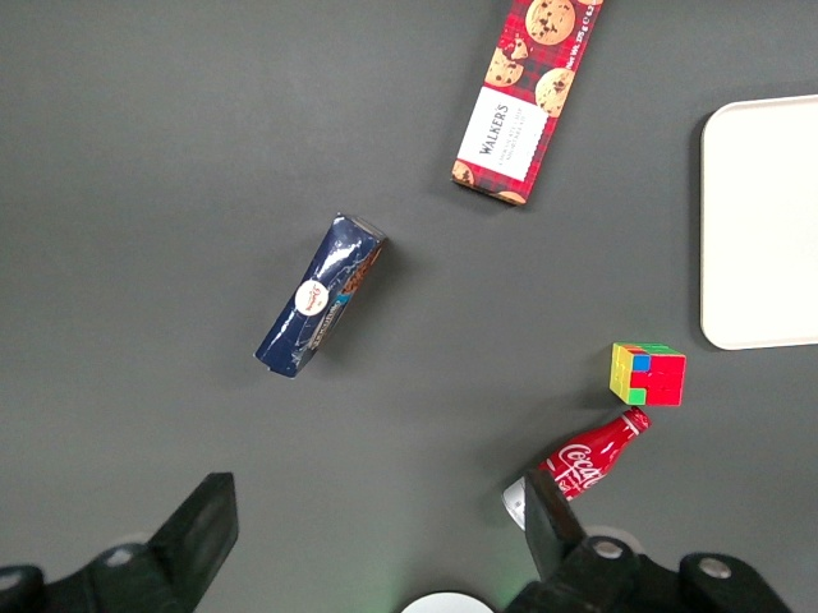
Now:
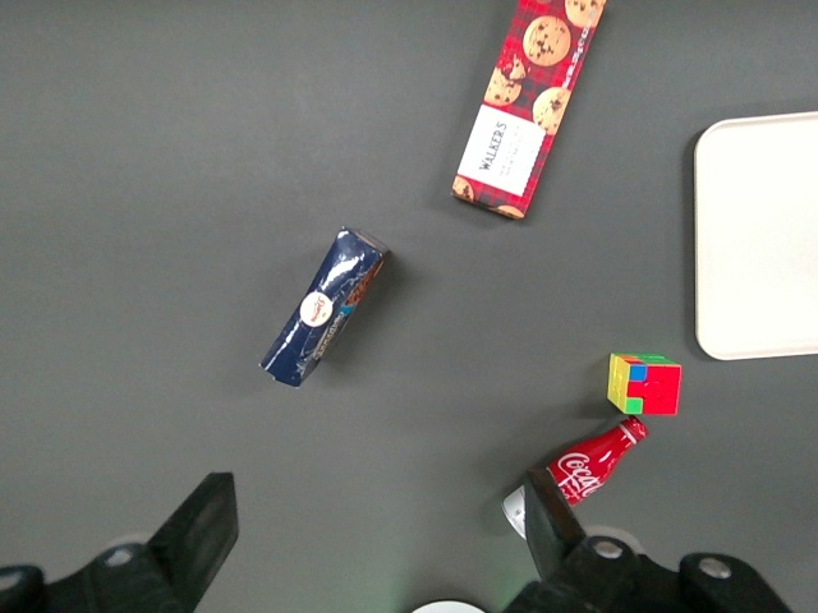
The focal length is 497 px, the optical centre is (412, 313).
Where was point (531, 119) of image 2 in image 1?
[533, 101]
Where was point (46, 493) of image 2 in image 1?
out of view
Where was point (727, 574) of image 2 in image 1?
on the gripper
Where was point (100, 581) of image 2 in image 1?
on the gripper
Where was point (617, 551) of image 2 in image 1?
on the gripper
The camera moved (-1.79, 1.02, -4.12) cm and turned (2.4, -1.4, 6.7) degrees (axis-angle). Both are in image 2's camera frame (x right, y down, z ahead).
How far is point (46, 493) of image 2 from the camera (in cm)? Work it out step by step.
In image 1: out of view, so can't triangulate
Depth ≈ 57.6 cm
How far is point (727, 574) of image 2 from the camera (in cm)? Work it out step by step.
In image 1: it moves with the camera, so can't triangulate
Depth ≈ 9.3 cm
